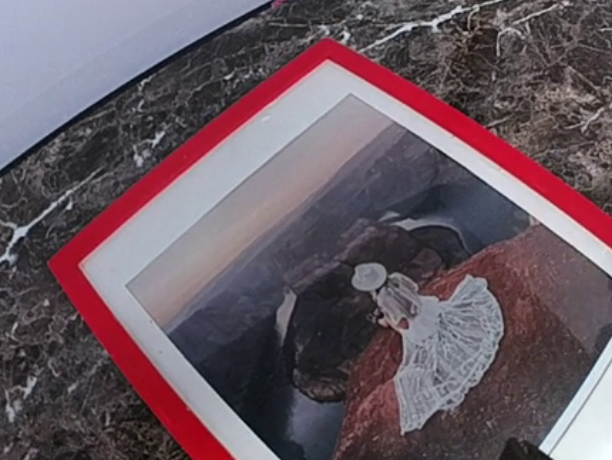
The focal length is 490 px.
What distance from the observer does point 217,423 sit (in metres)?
0.31

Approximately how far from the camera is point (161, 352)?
1.099 ft

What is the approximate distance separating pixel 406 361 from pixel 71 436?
24.9 centimetres

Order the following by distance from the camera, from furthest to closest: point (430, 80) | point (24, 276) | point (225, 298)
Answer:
point (430, 80), point (24, 276), point (225, 298)

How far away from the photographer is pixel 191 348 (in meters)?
0.33

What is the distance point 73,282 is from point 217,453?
0.602 feet

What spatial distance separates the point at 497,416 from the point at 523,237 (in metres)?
0.14

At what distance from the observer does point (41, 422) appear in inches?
12.53

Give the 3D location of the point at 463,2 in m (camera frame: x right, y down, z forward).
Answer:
(0.183, -0.261, 0.502)

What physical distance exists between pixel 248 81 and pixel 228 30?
0.304 ft

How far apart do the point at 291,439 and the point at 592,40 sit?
508 millimetres

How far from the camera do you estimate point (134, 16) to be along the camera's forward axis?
1.482 feet

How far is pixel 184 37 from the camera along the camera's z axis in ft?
1.68

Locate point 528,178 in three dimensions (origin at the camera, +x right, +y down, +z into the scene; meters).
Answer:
(0.185, -0.042, 0.376)

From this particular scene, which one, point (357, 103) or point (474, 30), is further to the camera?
point (474, 30)

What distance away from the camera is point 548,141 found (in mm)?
398

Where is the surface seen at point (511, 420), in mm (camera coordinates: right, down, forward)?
(138, 128, 291)

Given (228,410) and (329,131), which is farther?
(329,131)

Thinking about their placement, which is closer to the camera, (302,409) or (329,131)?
(302,409)

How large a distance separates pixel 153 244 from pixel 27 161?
0.20 m

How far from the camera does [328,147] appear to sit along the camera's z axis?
407mm

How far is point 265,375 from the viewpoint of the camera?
1.052ft

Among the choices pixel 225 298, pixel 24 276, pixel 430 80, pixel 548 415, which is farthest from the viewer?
pixel 430 80
